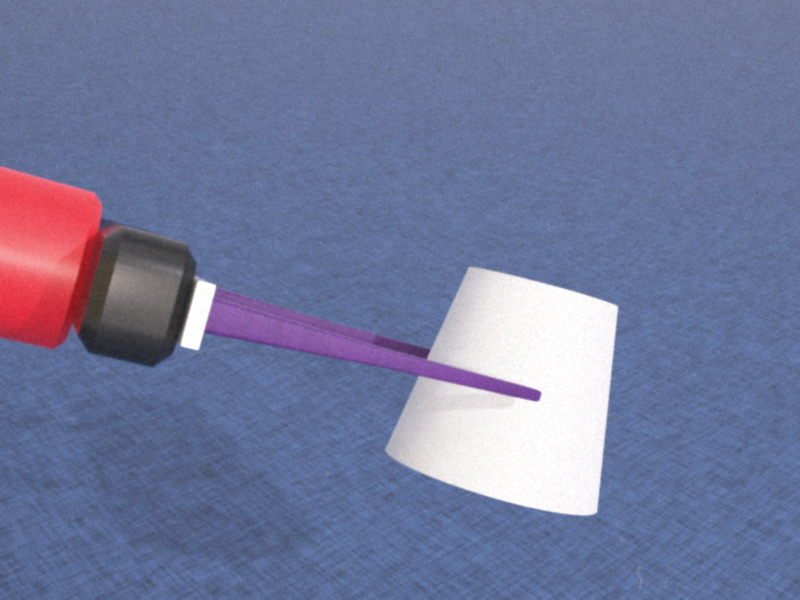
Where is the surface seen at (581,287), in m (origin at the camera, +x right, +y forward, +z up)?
(0.157, 0.906, 0.011)

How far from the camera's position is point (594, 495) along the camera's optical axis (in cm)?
39.9

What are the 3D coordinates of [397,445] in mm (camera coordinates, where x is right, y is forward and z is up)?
(-1, 404, -56)

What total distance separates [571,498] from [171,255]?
17.4 centimetres

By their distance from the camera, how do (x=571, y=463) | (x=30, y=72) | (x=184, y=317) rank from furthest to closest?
(x=30, y=72), (x=571, y=463), (x=184, y=317)

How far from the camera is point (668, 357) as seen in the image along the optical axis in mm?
795

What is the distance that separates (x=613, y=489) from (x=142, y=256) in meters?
0.408

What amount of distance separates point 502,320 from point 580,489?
0.069m

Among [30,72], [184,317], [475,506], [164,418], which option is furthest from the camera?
[30,72]

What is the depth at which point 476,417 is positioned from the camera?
38.3cm

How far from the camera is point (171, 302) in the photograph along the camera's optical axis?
1.014 feet

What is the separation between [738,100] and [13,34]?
1166 millimetres

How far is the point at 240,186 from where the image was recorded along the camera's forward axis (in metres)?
1.104

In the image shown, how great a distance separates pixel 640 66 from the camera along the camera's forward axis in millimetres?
1732

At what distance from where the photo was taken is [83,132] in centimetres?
125.5

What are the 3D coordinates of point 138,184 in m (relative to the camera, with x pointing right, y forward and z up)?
(-0.273, 1.096, 0.121)

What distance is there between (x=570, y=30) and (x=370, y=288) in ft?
4.164

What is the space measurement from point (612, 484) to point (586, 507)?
257 mm

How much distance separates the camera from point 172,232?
97.9 centimetres

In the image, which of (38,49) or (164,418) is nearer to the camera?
(164,418)

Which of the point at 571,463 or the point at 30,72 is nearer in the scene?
the point at 571,463

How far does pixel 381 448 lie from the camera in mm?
665
